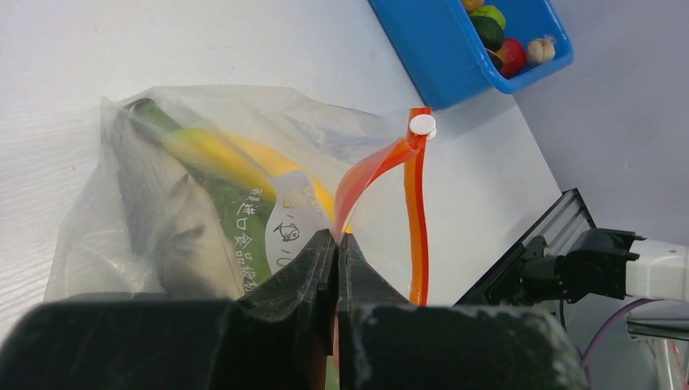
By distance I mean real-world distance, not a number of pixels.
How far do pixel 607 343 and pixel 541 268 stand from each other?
0.289 metres

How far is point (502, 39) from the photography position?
570mm

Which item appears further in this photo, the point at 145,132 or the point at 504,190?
the point at 504,190

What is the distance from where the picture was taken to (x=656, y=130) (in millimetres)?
615

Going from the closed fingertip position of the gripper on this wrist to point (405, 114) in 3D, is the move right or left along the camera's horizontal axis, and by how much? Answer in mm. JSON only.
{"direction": "right", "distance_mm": 85}

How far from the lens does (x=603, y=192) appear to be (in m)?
0.709

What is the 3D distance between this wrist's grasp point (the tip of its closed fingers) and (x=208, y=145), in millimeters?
190

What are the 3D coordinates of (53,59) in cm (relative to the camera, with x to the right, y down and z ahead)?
(-23.9, -11.3, 28.2)

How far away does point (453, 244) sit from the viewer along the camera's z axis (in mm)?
485

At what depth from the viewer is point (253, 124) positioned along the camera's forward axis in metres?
0.359

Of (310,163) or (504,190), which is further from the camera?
(504,190)

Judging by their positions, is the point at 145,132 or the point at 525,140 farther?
the point at 525,140

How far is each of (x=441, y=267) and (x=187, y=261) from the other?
313 millimetres

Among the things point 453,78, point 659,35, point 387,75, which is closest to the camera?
point 453,78

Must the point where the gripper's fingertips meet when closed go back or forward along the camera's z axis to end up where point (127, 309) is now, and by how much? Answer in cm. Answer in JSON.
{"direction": "back", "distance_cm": 11.5}

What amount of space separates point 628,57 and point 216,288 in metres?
0.745

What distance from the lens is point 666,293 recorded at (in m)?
0.388

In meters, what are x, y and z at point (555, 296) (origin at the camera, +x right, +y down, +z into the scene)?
(0.292, 0.138, 0.495)

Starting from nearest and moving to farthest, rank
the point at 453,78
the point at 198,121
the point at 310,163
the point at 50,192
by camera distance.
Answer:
the point at 50,192 < the point at 198,121 < the point at 310,163 < the point at 453,78

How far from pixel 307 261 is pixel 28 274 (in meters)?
0.246

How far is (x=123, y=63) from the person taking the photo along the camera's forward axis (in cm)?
31.0

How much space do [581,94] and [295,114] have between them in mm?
583

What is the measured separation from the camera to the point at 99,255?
0.257m

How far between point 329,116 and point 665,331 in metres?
0.763

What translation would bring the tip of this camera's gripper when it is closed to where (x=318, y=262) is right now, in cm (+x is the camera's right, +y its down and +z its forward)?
(-0.5, 0.3, -4.1)

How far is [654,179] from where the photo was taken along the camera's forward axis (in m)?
0.646

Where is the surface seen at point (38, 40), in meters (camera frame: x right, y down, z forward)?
(-0.249, -0.127, 0.280)
